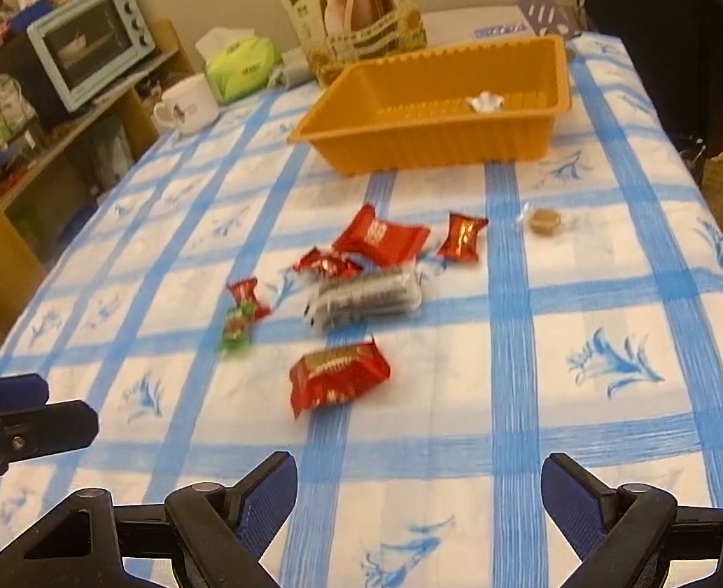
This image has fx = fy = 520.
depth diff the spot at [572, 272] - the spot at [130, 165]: -110.8 centimetres
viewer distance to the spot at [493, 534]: 24.0 centimetres
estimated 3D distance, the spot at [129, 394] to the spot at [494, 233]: 33.3 centimetres
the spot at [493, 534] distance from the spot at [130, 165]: 153.5 centimetres
